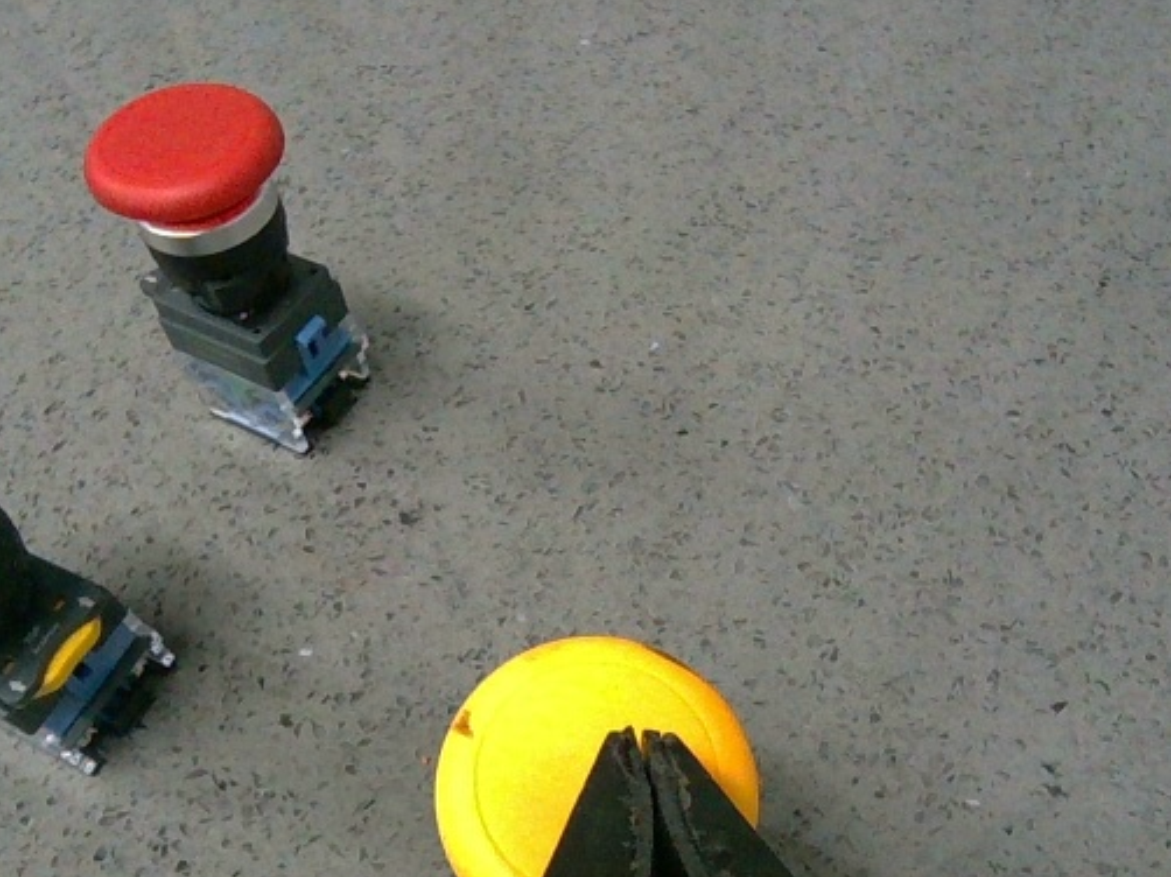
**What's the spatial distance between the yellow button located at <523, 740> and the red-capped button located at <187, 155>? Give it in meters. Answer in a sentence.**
Going straight from the yellow button located at <523, 740> to the red-capped button located at <187, 155> covers 0.133 meters.

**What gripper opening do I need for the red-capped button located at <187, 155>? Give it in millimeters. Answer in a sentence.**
The span of the red-capped button located at <187, 155> from edge to edge is 36 millimeters.

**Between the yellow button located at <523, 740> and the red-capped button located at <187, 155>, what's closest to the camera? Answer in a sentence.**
Between the yellow button located at <523, 740> and the red-capped button located at <187, 155>, the lens is nearest to the yellow button.

